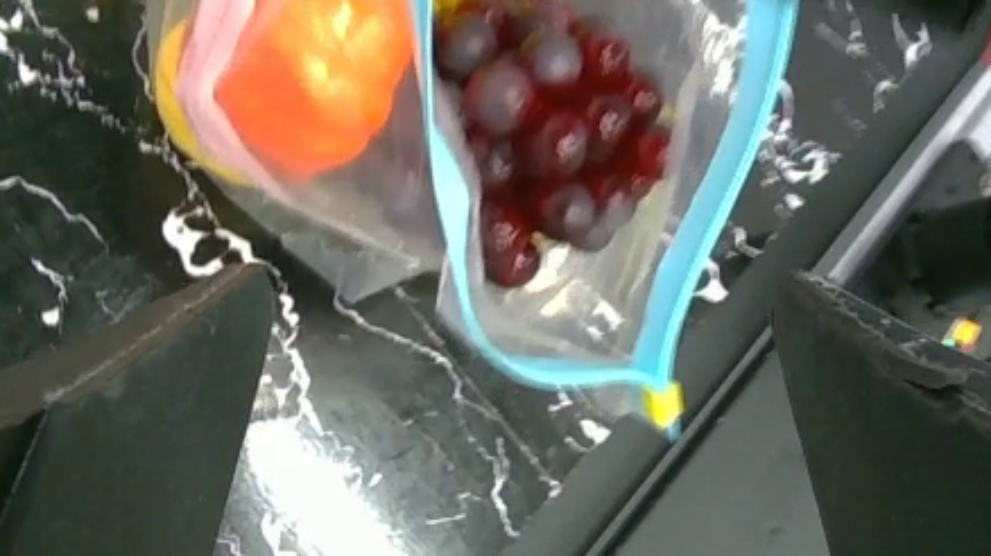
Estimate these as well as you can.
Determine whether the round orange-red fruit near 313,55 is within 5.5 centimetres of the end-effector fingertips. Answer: No.
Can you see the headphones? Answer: No.
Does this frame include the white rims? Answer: No.
